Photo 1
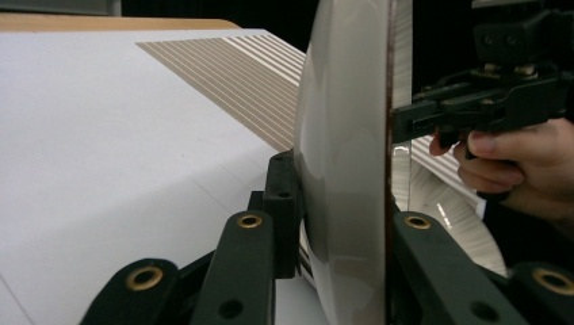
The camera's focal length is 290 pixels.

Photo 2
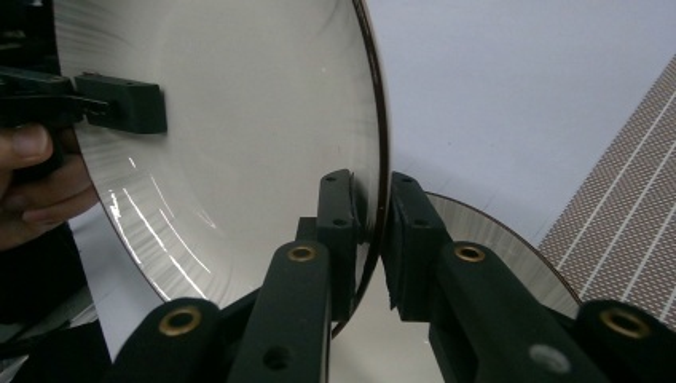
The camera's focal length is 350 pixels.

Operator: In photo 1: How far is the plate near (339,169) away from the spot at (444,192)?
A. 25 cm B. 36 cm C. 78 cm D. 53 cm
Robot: A. 25 cm
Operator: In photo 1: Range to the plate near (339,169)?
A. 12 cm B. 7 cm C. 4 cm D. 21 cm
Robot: B. 7 cm
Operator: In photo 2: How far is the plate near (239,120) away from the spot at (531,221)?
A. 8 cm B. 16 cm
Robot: B. 16 cm
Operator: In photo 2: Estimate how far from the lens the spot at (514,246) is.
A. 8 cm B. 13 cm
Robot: B. 13 cm
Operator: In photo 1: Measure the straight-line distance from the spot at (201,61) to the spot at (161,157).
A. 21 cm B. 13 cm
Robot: A. 21 cm
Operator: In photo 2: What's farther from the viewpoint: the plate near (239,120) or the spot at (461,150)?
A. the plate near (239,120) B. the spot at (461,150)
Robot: B. the spot at (461,150)
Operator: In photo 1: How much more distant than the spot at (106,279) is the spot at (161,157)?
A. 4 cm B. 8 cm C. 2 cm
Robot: B. 8 cm
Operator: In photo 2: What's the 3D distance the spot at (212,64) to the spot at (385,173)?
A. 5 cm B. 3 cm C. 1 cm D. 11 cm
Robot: D. 11 cm
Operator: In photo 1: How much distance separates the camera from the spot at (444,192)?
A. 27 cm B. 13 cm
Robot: A. 27 cm
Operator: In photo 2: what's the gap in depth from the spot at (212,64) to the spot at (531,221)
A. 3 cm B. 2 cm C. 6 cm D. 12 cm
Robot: A. 3 cm
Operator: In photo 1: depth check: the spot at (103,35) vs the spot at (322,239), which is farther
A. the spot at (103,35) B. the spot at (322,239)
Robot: A. the spot at (103,35)
